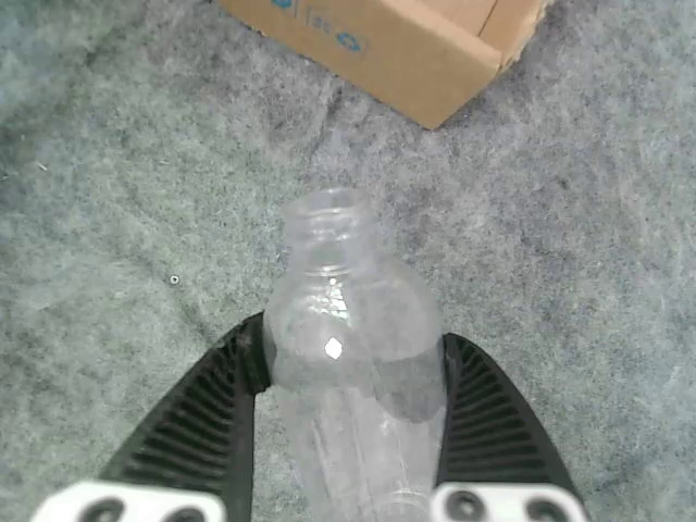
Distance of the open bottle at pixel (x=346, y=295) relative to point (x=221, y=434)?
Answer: The 3D distance between point (x=221, y=434) and the open bottle at pixel (x=346, y=295) comes to 4.9 cm.
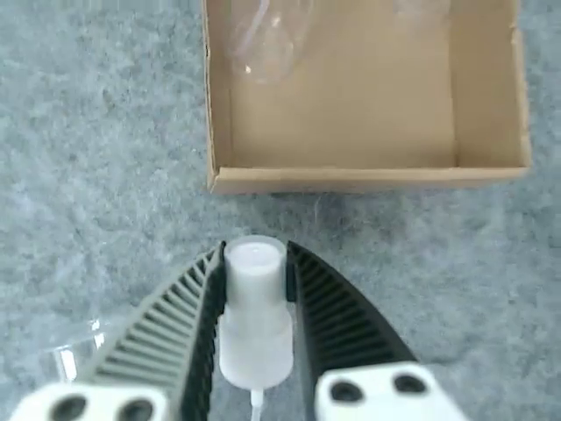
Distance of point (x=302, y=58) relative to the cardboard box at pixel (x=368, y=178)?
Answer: The 3D distance between the cardboard box at pixel (x=368, y=178) and point (x=302, y=58) comes to 9.8 cm.
